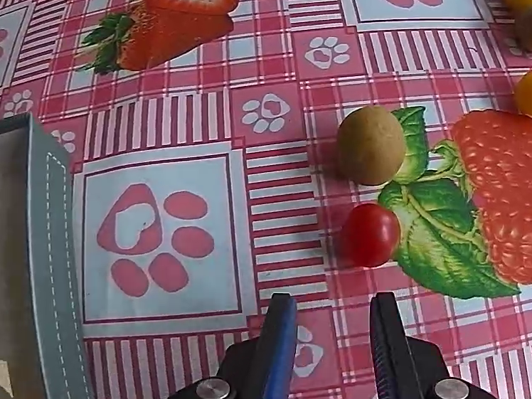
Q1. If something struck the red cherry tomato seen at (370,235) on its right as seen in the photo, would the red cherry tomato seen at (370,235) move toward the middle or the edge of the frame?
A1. The middle.

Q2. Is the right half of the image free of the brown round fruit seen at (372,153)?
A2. No.

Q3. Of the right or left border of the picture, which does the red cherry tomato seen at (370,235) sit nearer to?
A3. Right.

